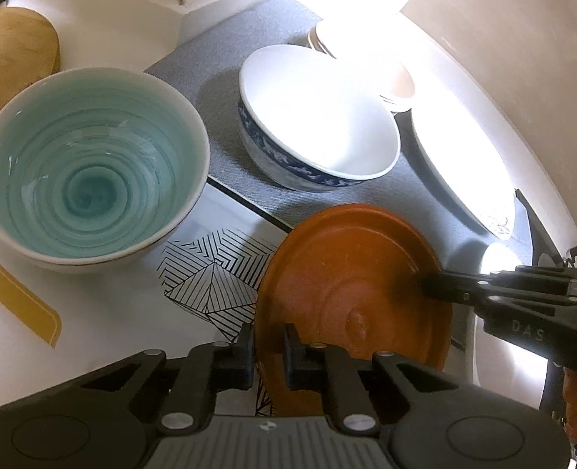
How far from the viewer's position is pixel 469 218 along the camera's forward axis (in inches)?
12.48

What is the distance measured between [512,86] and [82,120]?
24.24 inches

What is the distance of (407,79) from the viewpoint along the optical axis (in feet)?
0.93

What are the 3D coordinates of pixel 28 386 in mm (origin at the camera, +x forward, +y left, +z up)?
(108, 136, -77)

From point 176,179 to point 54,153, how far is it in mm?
81

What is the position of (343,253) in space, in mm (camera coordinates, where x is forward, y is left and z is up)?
(190, -33, -11)

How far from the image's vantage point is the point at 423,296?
0.21 m

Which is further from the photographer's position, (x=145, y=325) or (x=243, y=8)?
(x=243, y=8)

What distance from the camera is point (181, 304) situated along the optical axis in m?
0.16

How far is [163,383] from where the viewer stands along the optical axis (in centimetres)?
8.1

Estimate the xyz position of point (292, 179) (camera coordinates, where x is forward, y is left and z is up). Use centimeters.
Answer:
(19.1, -0.2, 3.4)

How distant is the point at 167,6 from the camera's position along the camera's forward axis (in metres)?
0.19

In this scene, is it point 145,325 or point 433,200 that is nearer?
point 145,325

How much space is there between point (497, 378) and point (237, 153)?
31.1 cm

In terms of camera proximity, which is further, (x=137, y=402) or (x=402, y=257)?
(x=402, y=257)

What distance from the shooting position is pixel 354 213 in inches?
7.44

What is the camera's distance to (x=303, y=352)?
0.11m

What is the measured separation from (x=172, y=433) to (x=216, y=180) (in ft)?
0.56

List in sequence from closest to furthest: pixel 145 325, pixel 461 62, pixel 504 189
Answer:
pixel 145 325, pixel 504 189, pixel 461 62

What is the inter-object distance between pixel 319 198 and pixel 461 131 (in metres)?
0.29

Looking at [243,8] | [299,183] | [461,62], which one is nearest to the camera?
[299,183]

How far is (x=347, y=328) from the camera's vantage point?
182 millimetres

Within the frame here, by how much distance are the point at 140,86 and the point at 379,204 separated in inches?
7.98
